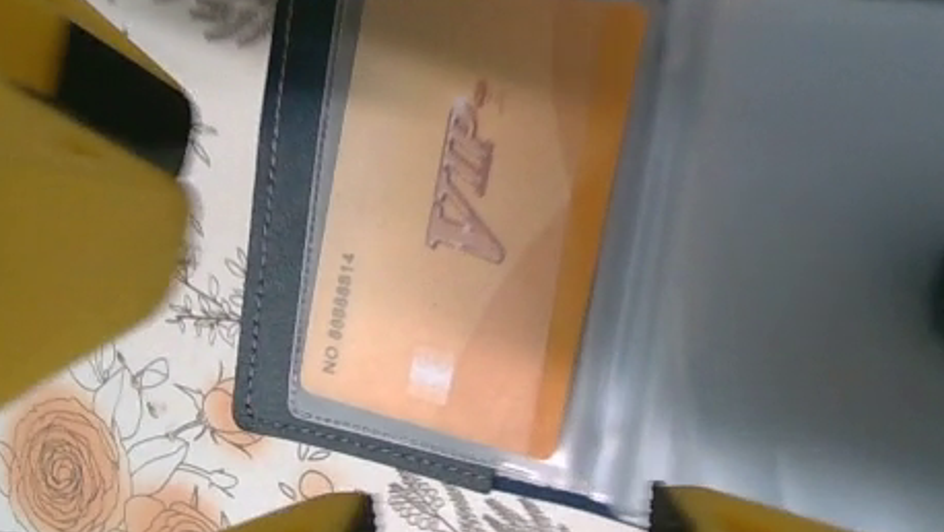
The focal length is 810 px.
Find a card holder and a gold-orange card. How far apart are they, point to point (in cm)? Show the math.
Card holder: at (607, 229), depth ≈ 14.6 cm
Gold-orange card: at (491, 87), depth ≈ 15.0 cm
Offset in the image plane ≈ 3.4 cm
Depth offset = 15.0 - 14.6 = 0.4 cm
Total distance = √(offset in the image plane² + depth offset²) = √(3.4² + 0.4²) = 3.4 cm
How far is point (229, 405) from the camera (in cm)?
18.6
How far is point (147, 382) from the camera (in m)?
0.193
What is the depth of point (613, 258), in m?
0.146
